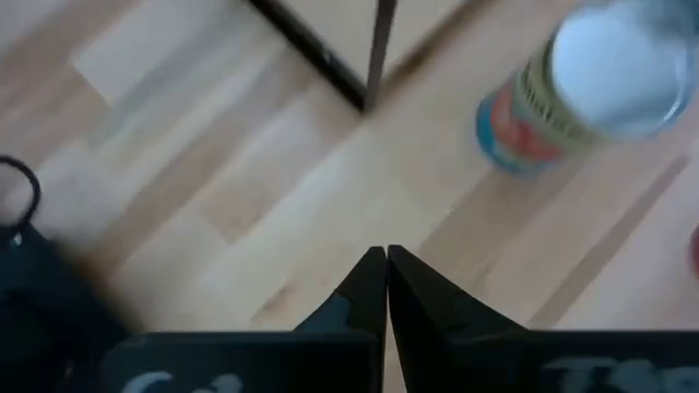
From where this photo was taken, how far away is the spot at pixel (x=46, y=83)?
0.248 meters.
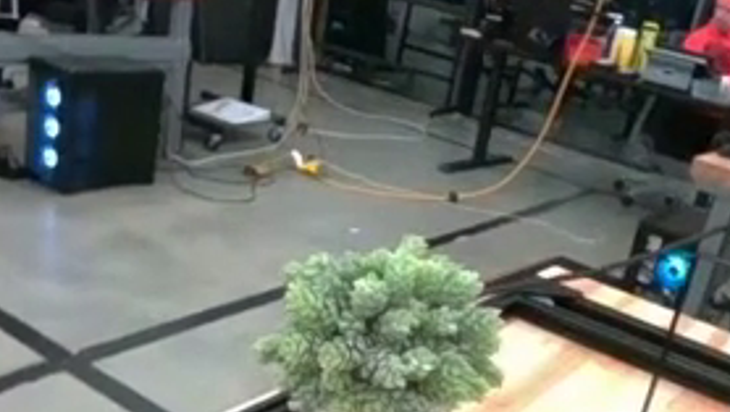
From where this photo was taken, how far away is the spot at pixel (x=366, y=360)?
0.500 meters.
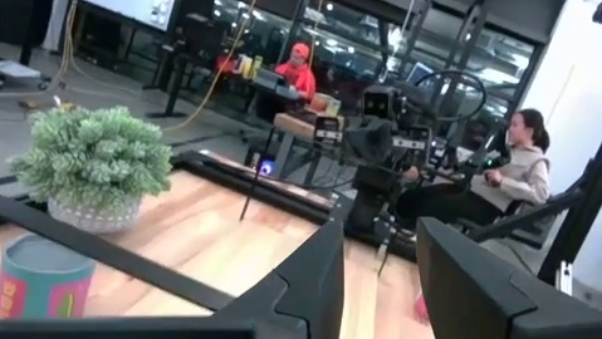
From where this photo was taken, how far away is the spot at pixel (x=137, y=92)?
5.015 meters.
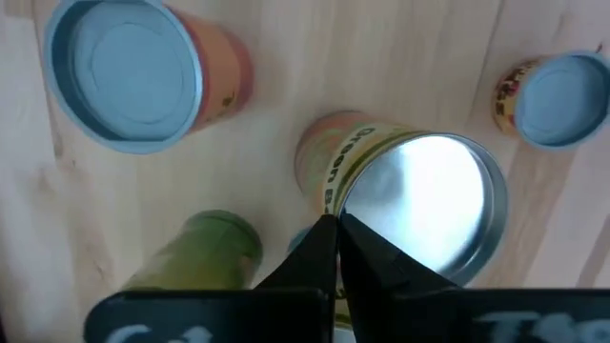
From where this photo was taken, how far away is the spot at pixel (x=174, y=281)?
0.156 meters.
